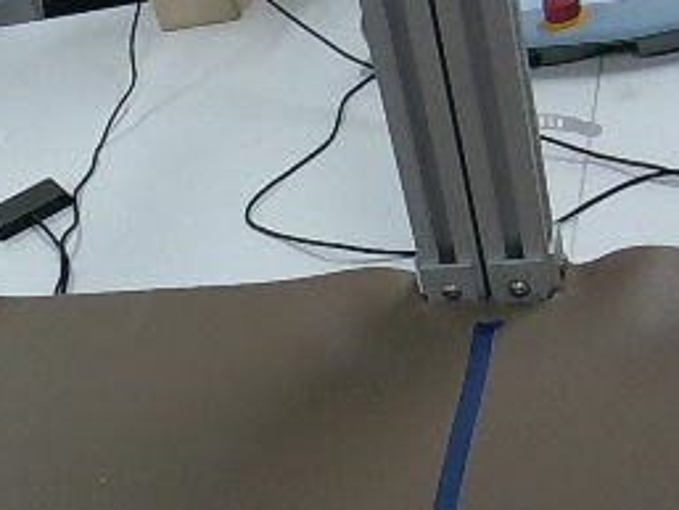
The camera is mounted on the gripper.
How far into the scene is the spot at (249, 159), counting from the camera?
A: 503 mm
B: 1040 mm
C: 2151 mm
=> B
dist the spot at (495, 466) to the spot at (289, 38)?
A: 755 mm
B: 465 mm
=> A
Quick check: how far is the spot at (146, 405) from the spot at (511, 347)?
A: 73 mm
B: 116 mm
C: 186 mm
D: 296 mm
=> C
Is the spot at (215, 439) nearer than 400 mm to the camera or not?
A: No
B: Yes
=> A
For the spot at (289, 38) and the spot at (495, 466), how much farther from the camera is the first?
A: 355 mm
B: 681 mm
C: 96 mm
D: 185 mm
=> B
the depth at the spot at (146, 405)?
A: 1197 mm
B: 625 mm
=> B
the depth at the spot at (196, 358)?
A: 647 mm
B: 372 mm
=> A
